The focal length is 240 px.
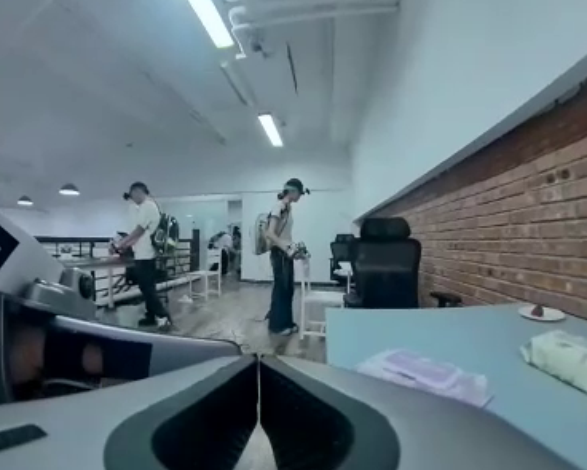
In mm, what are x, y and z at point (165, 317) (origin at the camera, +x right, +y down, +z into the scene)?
(-1380, 908, 2311)

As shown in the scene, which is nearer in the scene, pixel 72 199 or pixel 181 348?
pixel 181 348

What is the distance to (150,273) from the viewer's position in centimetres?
226.2

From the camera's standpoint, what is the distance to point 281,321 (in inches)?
95.42

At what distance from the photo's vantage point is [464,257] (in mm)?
1218

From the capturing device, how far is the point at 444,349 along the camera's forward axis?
455 mm

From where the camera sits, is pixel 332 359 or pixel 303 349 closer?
pixel 332 359

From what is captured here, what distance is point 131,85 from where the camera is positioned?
8.626 ft

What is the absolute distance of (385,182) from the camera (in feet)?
7.775

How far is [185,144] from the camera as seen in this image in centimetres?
484.1

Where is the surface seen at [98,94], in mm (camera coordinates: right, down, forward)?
(-2832, -2159, 2629)

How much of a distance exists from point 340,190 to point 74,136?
5.401 metres

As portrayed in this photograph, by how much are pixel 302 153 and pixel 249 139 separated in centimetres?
113.2

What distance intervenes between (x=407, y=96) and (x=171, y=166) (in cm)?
485.1

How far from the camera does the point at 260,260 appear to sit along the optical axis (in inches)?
187.20

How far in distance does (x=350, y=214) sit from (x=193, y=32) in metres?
3.617

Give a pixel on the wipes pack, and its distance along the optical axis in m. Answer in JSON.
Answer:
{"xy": [426, 373], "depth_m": 0.257}

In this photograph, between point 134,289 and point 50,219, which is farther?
point 50,219
